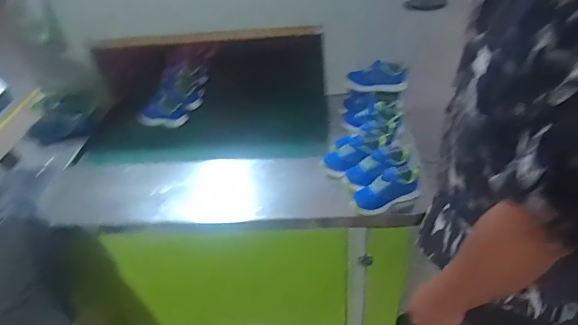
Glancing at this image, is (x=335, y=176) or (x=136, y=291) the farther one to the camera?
(x=136, y=291)

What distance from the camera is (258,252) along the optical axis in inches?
47.93

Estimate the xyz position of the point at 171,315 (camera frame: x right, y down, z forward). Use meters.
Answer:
(-0.363, 0.474, 1.302)

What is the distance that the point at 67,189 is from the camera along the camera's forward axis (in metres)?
1.20

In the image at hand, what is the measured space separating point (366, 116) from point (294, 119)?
0.30m

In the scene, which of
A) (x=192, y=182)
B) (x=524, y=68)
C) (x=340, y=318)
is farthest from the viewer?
(x=340, y=318)

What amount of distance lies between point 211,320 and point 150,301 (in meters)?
0.20

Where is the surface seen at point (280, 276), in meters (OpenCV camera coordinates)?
(-0.025, 0.342, 1.258)

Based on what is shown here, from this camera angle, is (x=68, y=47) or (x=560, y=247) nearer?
(x=560, y=247)

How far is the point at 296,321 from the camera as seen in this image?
133.6cm

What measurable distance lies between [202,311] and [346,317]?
451 mm

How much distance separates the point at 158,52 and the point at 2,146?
0.57 metres

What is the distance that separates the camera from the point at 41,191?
1187mm

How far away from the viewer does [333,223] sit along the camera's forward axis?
1.00m

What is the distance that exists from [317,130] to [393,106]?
313mm

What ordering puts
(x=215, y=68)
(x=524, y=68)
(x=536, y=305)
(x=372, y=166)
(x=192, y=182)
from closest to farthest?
(x=524, y=68) → (x=536, y=305) → (x=372, y=166) → (x=192, y=182) → (x=215, y=68)

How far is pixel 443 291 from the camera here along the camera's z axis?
2.068ft

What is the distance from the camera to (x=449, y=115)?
0.69 meters

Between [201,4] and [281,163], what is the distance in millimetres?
613

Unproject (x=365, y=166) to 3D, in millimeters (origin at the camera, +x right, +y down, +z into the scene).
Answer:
(192, 11, 1051)

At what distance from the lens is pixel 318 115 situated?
1435 mm

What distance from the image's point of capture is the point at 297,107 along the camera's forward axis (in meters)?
1.46

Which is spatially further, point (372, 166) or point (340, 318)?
point (340, 318)
